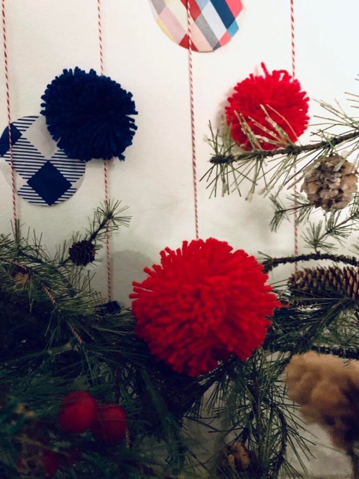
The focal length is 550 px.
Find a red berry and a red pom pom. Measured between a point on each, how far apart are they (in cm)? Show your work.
Red berry: pixel (77, 412), depth ≈ 24.6 cm
Red pom pom: pixel (203, 305), depth ≈ 31.5 cm
Difference across the image ≈ 7.1 cm
Depth difference = 31.5 - 24.6 = 6.9 cm
Total distance = √(difference across the image² + depth difference²) = √(7.1² + 6.9²) = 9.9 cm
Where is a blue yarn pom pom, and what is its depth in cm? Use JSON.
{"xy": [89, 115], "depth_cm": 40.7}
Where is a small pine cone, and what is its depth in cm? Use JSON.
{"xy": [233, 459], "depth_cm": 31.2}
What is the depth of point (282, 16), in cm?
45.6
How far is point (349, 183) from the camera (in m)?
0.325
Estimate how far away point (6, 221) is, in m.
0.426
